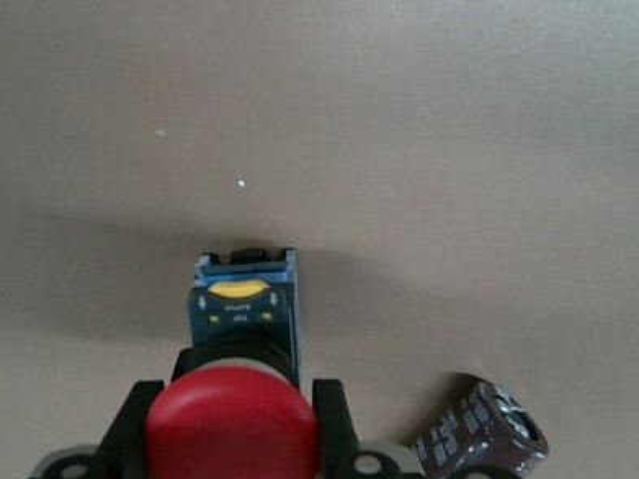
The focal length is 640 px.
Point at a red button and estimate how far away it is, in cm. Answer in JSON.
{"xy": [231, 430], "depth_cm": 12.6}
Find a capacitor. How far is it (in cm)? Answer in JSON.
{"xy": [486, 430], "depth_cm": 20.3}
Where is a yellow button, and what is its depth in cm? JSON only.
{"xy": [249, 288], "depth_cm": 16.0}
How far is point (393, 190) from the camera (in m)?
0.195
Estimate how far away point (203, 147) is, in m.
0.188
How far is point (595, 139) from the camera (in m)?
0.191
